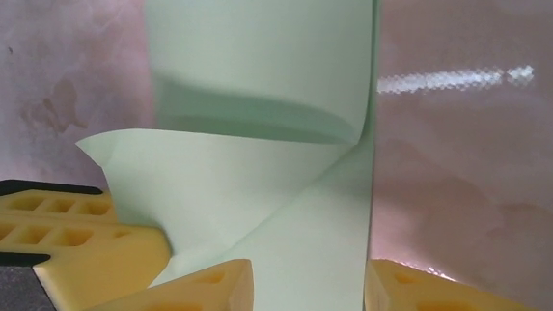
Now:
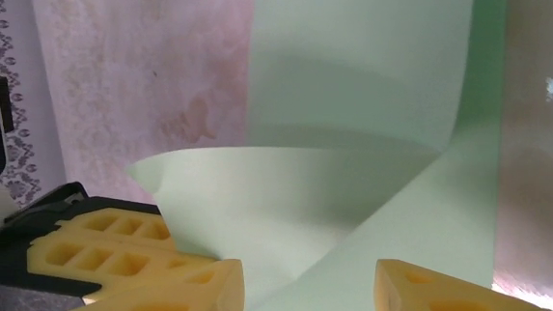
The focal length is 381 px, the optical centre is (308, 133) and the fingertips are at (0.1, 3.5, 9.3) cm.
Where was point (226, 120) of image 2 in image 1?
[99, 107]
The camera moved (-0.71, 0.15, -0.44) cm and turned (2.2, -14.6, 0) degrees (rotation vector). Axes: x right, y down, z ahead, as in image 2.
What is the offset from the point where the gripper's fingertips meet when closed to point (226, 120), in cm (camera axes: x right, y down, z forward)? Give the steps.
In image 1: (99, 107)
Lens distortion: small, but the parallax is too slight for a reliable depth
Estimated depth ~ 20.2 cm
Right of the camera = (x - centre x) * depth / focal length = (226 - 308) * 20.2 / 381 = -4.3 cm
Down from the camera = (y - centre y) * depth / focal length = (120 - 133) * 20.2 / 381 = -0.7 cm
From the fingertips = (right, down, depth) - fingertips = (-4.3, -0.7, 20.2) - (0.1, 3.5, 9.3) = (-4.4, -4.2, 10.9) cm
If I closed now, would that point be between the fingertips? no
